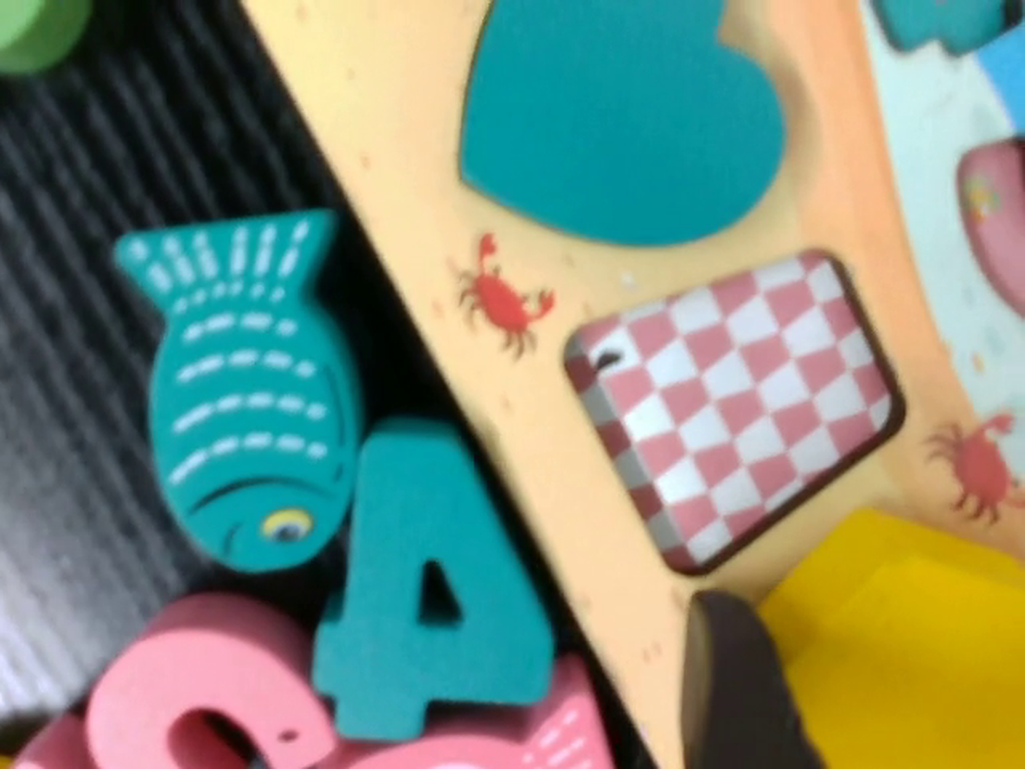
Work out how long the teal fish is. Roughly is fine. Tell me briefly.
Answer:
4 centimeters end to end.
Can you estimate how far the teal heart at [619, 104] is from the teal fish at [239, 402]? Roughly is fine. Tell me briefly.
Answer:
I get 5 centimeters.
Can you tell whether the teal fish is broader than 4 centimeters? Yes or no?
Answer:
no
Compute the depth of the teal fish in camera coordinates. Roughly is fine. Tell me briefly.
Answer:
11 centimeters, roughly.
